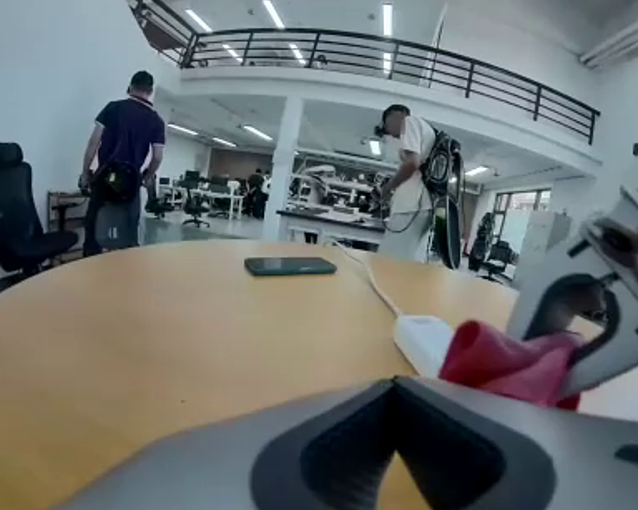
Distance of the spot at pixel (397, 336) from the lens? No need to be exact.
27 centimetres
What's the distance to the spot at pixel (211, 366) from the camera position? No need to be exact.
22 centimetres
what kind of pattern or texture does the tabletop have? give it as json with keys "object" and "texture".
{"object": "tabletop", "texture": "smooth, plain"}
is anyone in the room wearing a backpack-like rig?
yes, one person is
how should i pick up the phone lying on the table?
grip it gently by its long edges and lift it straight up so it doesn't slip or get scratched.
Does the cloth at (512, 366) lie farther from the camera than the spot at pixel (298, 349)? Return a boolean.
false
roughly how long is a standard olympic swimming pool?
an olympic swimming pool is 50 metres long.
